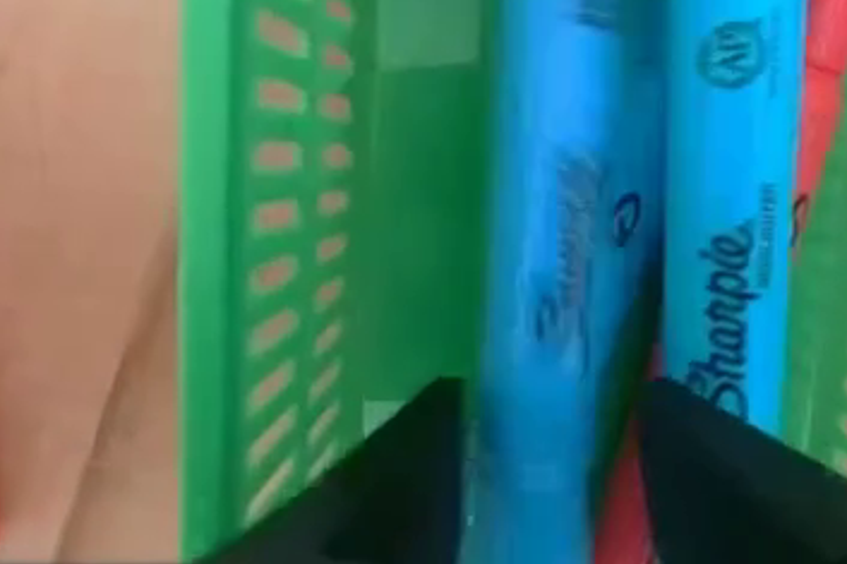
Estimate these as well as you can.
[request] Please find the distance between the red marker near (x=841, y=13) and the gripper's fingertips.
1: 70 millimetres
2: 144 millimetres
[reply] 1: 70 millimetres
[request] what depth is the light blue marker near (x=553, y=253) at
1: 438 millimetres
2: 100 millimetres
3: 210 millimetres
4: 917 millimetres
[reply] 2: 100 millimetres
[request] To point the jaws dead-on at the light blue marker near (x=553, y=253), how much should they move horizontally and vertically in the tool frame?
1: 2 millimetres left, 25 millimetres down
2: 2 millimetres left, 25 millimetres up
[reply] 2: 2 millimetres left, 25 millimetres up
